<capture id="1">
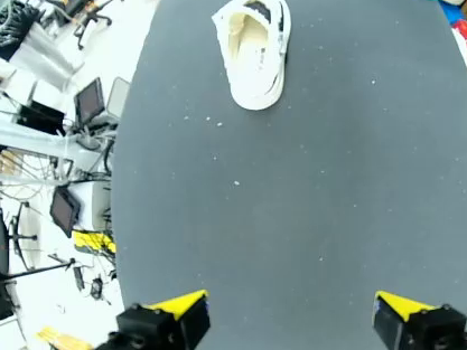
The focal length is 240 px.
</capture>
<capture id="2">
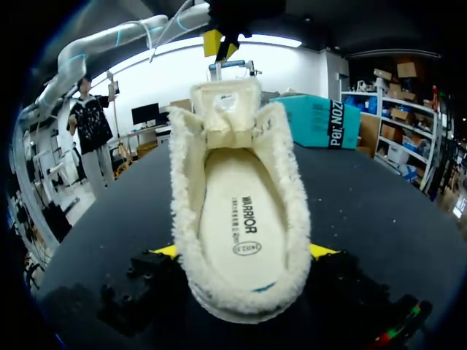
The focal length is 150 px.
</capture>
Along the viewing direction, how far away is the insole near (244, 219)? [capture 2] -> 10.4 cm.
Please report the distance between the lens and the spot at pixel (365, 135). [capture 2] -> 158.5 cm.
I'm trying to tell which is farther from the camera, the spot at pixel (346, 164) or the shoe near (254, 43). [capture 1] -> The shoe near (254, 43).
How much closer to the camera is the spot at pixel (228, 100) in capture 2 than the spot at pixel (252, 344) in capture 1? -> 14.1 cm.
